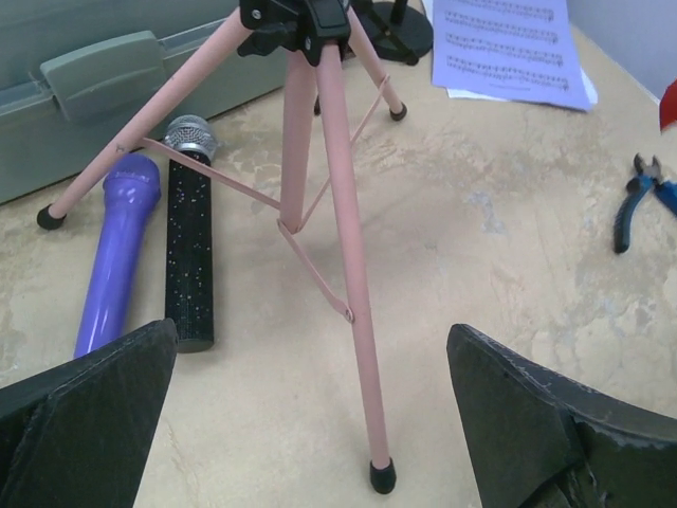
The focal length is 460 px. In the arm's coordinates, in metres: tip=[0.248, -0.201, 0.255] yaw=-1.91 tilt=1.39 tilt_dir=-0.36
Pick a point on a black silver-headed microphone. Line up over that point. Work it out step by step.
Black silver-headed microphone: pixel (188, 138)
Where the gripper would land: (289, 450)
Gap right in the picture ≈ -0.111 m
Gap up in the picture ≈ 0.265 m
Picture right, in the arm's axes = (cos(yaw), sin(yaw)) = (cos(-1.91), sin(-1.91)) = (-0.333, -0.943)
Picture up, in the arm's axes = (-sin(yaw), cos(yaw)) = (0.943, -0.333)
Move = gap right * picture right + gap up * picture up = -0.111 * (-0.333, -0.943) + 0.265 * (0.943, -0.333) = (0.287, 0.016) m
New position = tip + move = (0.248, -0.201) + (0.287, 0.016) = (0.535, -0.185) m
Distance to move = sqrt(0.287^2 + 0.016^2) = 0.287 m
Lined up already (within 0.02 m)? 0.287 >= 0.02, so no
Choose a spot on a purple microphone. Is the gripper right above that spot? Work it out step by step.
Purple microphone: pixel (132, 179)
Where the gripper would land: (289, 450)
Gap right in the picture ≈ -0.151 m
Gap up in the picture ≈ 0.212 m
Picture right, in the arm's axes = (cos(yaw), sin(yaw)) = (cos(-1.91), sin(-1.91)) = (-0.333, -0.943)
Picture up, in the arm's axes = (-sin(yaw), cos(yaw)) = (0.943, -0.333)
Move = gap right * picture right + gap up * picture up = -0.151 * (-0.333, -0.943) + 0.212 * (0.943, -0.333) = (0.250, 0.072) m
New position = tip + move = (0.248, -0.201) + (0.250, 0.072) = (0.498, -0.129) m
Distance to move = sqrt(0.250^2 + 0.072^2) = 0.260 m
Lined up (within 0.02 m)? 0.260 >= 0.02, so no
